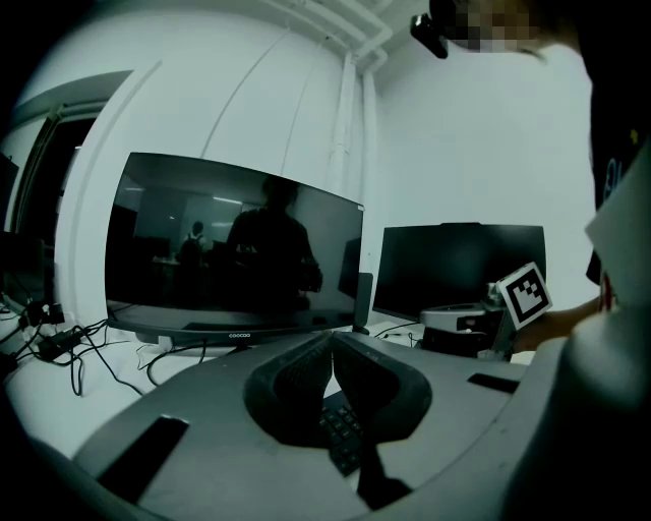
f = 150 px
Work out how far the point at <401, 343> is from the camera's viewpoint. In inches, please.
Maybe 20.2 in.
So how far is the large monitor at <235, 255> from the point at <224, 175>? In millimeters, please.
About 168 mm, straight-line.
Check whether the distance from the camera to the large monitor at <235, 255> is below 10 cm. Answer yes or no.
No.
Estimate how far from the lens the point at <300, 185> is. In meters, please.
Roughly 0.341 m from the viewpoint.
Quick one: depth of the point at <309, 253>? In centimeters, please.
The point at <309, 253> sits about 36.0 cm away.
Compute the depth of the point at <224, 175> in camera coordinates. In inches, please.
The point at <224, 175> sits about 10.0 in away.
